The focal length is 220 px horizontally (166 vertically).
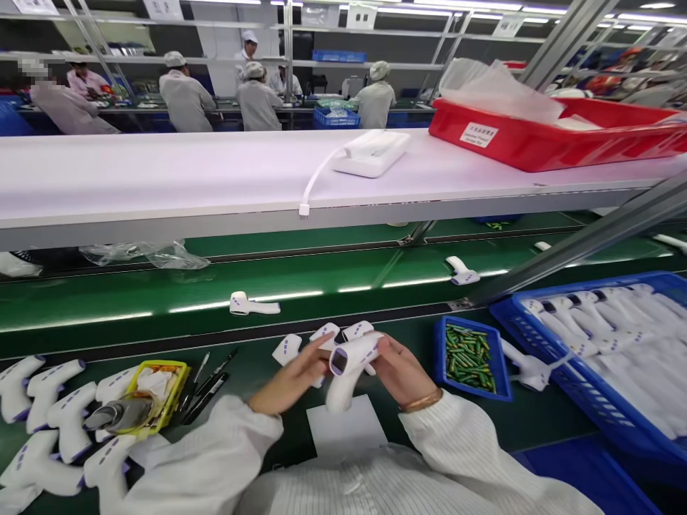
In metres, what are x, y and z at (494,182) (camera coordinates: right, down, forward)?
(0.181, -0.123, 0.313)

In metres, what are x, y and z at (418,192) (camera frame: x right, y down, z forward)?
(0.084, -0.100, 0.277)

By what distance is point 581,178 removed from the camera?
0.352 m

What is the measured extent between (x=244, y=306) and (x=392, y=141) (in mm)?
591

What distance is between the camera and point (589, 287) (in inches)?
33.63

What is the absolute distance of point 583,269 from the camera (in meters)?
1.799

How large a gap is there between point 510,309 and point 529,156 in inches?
21.75

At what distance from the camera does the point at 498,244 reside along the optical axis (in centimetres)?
136.6

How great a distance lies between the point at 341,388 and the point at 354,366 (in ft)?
0.161

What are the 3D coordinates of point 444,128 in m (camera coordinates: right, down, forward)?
(0.166, -0.290, 0.415)

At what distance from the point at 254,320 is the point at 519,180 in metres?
0.655

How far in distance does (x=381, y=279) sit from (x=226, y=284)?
858 millimetres

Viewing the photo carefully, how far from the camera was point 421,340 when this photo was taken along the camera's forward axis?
0.695m

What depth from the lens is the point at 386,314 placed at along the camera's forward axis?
2.258 ft

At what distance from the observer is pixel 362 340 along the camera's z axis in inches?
12.22

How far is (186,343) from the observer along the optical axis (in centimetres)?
51.3

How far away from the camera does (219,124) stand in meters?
3.475
